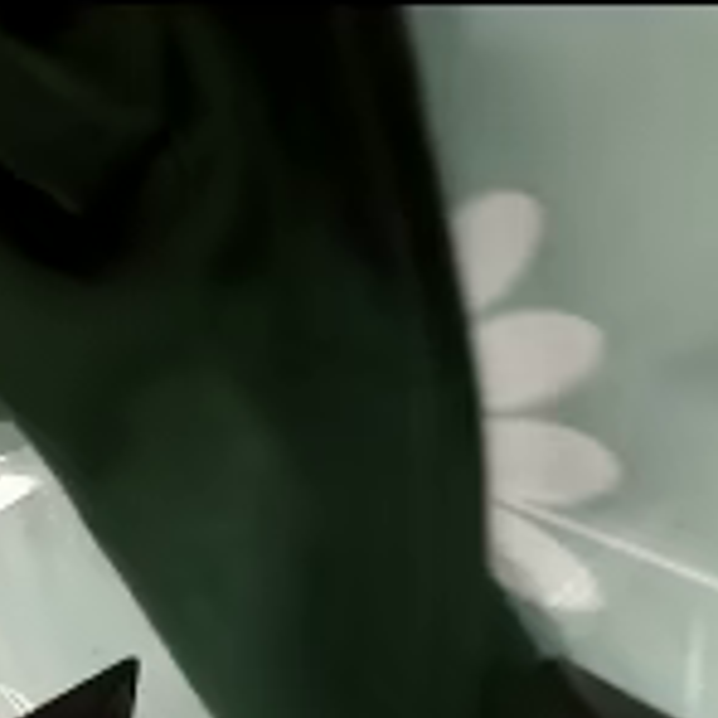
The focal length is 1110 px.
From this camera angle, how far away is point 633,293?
160mm

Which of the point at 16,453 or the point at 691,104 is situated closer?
the point at 691,104

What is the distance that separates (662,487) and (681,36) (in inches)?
2.50

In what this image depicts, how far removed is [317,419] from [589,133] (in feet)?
0.22

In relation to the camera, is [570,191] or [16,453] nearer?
[570,191]

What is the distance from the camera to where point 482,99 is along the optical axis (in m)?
0.17

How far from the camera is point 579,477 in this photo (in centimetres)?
17.5

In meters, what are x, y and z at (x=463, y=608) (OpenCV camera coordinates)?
(0.019, 0.045, 0.199)

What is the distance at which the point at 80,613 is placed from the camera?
0.923 feet

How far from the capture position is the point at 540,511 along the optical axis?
0.600 ft

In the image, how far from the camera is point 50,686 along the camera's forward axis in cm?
30.4

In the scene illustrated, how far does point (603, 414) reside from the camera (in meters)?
0.17

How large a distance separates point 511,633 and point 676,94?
0.316 feet

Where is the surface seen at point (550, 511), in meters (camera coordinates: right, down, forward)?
(0.032, 0.025, 0.182)

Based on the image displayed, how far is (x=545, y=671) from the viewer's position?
191 millimetres

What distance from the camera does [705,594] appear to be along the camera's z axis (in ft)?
0.56

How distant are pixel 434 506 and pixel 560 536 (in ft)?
0.08

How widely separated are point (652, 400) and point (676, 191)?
0.03 m

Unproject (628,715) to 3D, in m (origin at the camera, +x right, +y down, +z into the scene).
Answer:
(0.040, 0.053, 0.163)

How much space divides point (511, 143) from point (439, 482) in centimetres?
5.9
